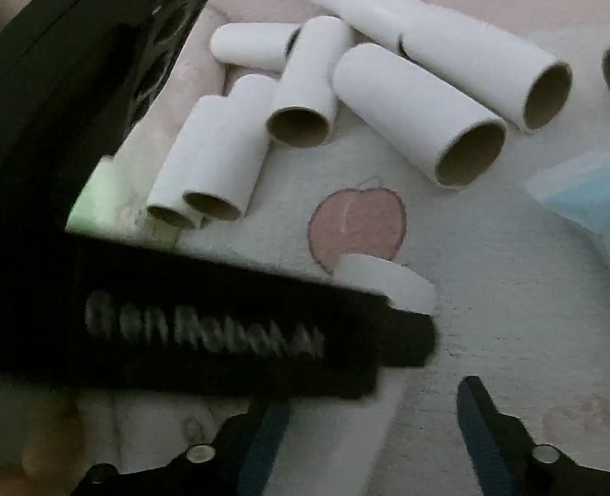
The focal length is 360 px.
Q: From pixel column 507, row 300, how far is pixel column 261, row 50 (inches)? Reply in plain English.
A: The distance separating pixel column 507, row 300 and pixel column 261, row 50 is roughly 10.1 inches.
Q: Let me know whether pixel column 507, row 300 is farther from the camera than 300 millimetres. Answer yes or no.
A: No
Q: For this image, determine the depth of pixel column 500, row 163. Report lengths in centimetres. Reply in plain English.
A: In camera coordinates, pixel column 500, row 163 has a depth of 15.7 centimetres.
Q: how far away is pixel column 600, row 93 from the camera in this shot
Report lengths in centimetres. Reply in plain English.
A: The distance between the lens and pixel column 600, row 93 is 14.0 centimetres.
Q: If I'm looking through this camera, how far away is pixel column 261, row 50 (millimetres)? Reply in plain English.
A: Measured from the camera, pixel column 261, row 50 is 265 millimetres away.
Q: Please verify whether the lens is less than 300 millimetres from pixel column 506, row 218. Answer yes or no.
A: Yes
